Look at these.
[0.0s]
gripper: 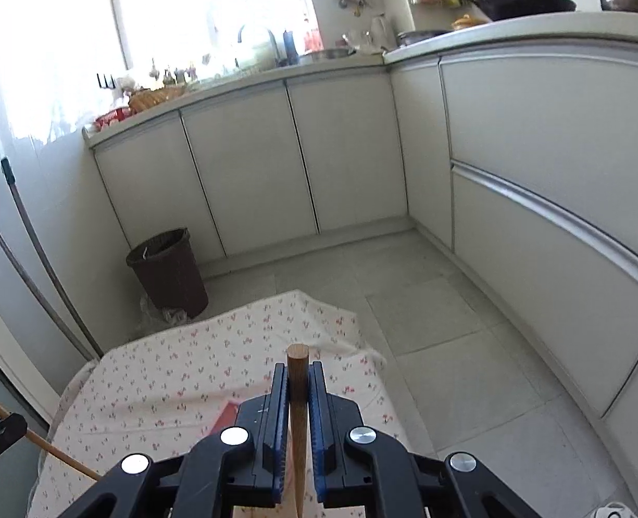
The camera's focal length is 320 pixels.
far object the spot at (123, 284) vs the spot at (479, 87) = The spot at (123, 284)
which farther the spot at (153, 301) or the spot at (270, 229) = The spot at (270, 229)
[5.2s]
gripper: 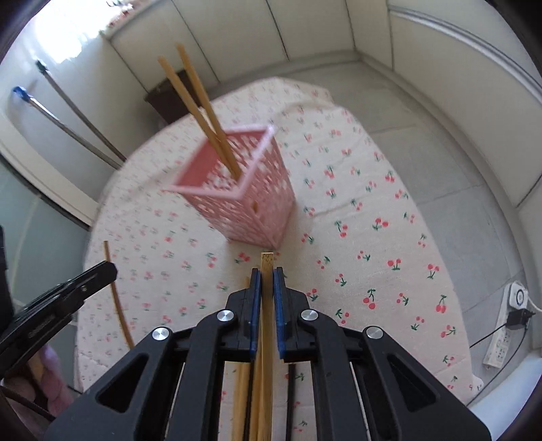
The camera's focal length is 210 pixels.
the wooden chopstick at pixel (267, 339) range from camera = 120 millimeters
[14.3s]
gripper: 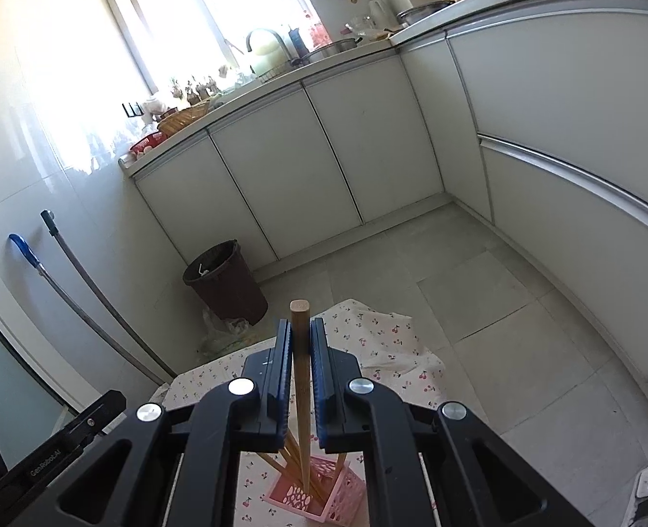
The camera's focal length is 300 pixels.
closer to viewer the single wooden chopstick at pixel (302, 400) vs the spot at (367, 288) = The single wooden chopstick at pixel (302, 400)
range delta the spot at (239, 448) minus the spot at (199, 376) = -544 millimeters
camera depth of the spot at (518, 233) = 760 millimeters
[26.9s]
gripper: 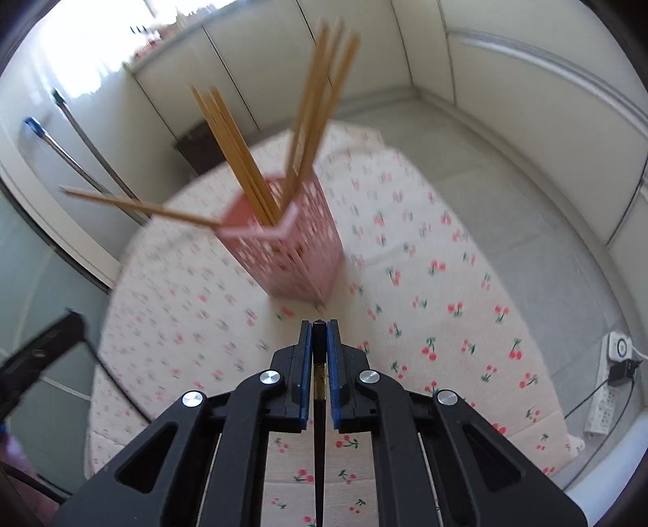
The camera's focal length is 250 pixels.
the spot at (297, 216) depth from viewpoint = 174 millimeters
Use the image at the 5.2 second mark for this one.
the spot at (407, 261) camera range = 167 millimeters
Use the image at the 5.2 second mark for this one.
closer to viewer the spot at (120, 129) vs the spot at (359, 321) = The spot at (359, 321)
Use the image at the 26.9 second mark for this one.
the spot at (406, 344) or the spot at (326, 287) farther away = The spot at (326, 287)
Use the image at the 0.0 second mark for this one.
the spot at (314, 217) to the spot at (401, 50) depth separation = 434 millimeters
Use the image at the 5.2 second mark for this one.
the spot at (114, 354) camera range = 216 millimeters
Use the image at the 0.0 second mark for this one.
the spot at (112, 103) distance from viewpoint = 1208 millimeters
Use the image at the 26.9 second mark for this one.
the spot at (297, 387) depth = 75 millimeters
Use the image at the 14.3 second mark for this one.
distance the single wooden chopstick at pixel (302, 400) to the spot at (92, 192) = 1077 millimeters
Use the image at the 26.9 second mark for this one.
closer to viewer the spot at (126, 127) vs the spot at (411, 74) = The spot at (126, 127)
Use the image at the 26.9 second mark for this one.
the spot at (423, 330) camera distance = 190 millimeters
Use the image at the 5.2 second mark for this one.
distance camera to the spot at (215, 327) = 66 millimeters
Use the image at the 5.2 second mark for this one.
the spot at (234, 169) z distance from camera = 189 millimeters
